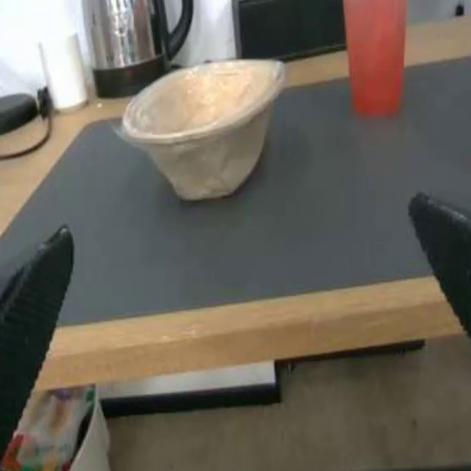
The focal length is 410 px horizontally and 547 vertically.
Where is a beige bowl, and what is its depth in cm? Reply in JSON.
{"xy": [187, 138], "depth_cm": 29.9}
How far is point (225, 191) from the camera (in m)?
0.365
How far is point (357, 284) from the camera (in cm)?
25.5
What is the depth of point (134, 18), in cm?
72.5
